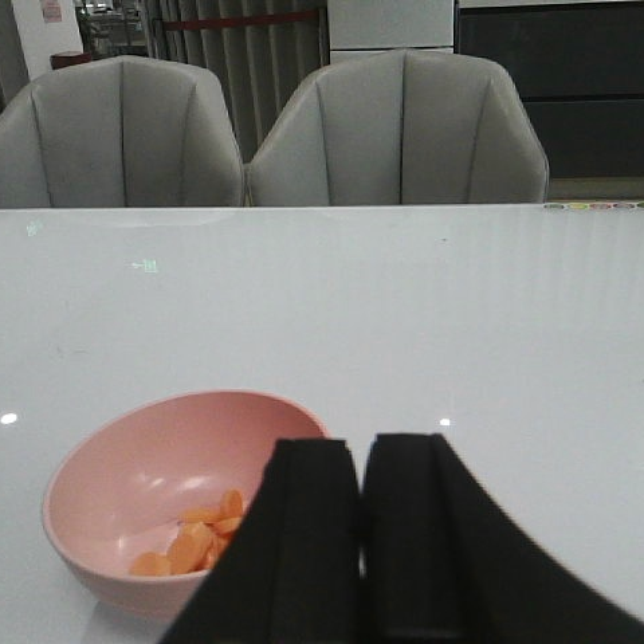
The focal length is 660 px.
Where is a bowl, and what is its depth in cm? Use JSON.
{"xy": [165, 459], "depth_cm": 37.7}
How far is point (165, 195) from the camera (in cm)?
113.9
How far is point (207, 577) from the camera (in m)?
0.08
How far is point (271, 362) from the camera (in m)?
0.52
